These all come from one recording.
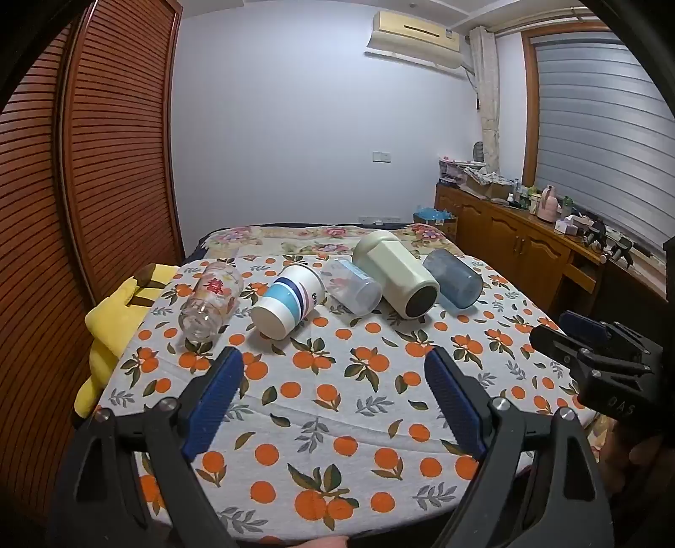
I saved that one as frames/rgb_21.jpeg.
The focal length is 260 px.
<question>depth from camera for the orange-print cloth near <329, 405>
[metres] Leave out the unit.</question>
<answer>0.23</answer>
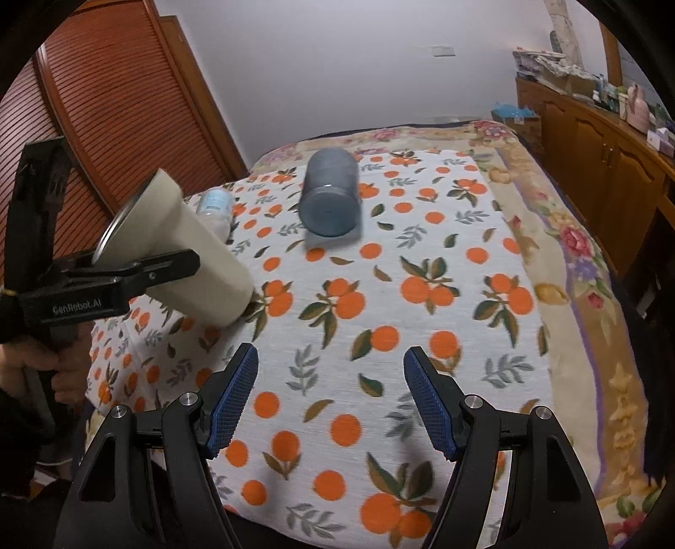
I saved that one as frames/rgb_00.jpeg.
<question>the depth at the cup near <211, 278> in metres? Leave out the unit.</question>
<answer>0.18</answer>
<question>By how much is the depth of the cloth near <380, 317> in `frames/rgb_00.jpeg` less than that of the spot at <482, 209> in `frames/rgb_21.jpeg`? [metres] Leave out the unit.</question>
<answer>1.49</answer>
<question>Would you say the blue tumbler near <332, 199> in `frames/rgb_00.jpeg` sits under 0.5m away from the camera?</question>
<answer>yes</answer>
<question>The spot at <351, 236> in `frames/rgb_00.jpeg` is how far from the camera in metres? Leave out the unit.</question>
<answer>0.27</answer>
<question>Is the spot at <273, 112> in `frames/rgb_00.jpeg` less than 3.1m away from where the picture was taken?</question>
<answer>yes</answer>
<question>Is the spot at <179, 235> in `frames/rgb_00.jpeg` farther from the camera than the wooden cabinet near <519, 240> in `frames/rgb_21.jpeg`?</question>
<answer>no</answer>
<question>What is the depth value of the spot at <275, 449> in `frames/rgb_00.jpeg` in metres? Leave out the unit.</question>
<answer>0.15</answer>
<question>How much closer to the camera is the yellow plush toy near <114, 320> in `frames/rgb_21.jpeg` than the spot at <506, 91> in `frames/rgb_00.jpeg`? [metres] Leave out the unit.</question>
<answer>0.91</answer>
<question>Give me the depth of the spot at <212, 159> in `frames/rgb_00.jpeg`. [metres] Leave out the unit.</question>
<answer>1.21</answer>
